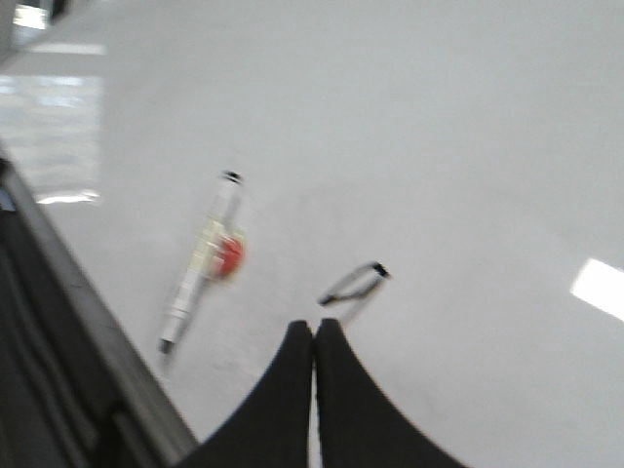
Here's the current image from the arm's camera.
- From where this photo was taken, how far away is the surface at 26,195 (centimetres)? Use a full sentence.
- The distance between the lens and the surface at 26,195 is 48.0 centimetres.
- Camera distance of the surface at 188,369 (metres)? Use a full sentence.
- The surface at 188,369 has a depth from the camera of 0.302 metres.
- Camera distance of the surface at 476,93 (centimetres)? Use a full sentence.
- The camera is separated from the surface at 476,93 by 35.2 centimetres.
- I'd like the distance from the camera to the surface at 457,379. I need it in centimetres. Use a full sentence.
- The distance from the camera to the surface at 457,379 is 24.9 centimetres.
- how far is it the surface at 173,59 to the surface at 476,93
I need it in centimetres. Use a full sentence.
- In the real scene, the surface at 173,59 and the surface at 476,93 are separated by 34.2 centimetres, point to point.
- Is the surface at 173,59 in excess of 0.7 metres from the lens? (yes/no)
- No.
